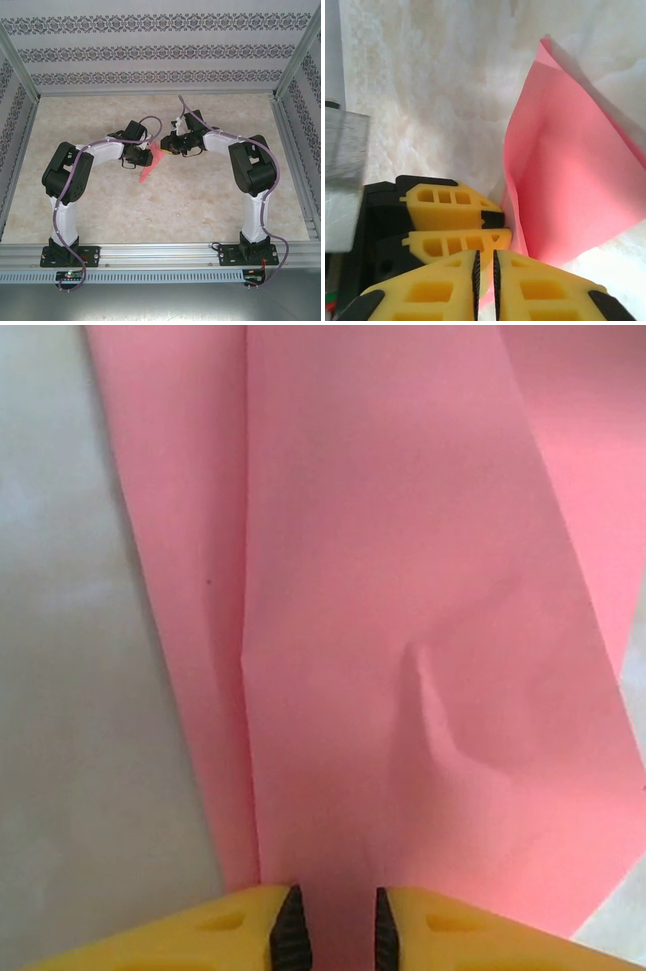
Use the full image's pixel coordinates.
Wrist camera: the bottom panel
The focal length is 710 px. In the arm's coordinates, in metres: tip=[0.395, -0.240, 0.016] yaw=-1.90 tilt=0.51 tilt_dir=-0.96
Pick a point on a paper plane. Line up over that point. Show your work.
Paper plane: pixel (414, 588)
Spot straight below the gripper: (333, 916)
Offset right in the picture ≈ 0.010 m
Offset up in the picture ≈ 0.045 m
Picture right, in the arm's axes = (cos(yaw), sin(yaw)) = (cos(-1.90), sin(-1.90)) = (-0.323, -0.946)
Picture up, in the arm's axes = (-sin(yaw), cos(yaw)) = (0.946, -0.323)
Move = offset right × picture right + offset up × picture up = 0.010 × (-0.323, -0.946) + 0.045 × (0.946, -0.323) = (0.039, -0.024) m
Target = tip + move = (0.395, -0.240) + (0.039, -0.024) = (0.434, -0.264) m
Distance to move = √(0.039² + (-0.024)²) = 0.046 m
Lined up to begin with (within 0.02 m)? 0.046 ≥ 0.02, so no
